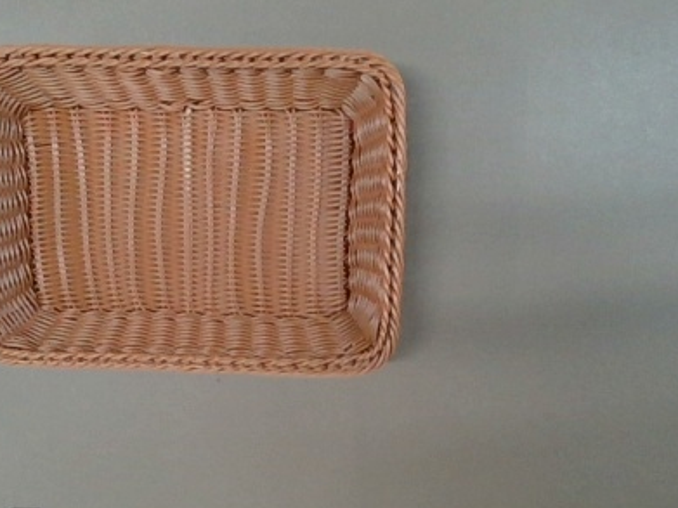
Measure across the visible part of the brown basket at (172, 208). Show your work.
Actual size ≈ 24.3 cm
Edge pixels: (172, 367), (179, 48)
Size in the image = √((179 − 172)² + (367 − 48)²) = 319 px
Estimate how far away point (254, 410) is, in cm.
59.5
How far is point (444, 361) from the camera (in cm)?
58.2
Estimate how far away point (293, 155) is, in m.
0.559
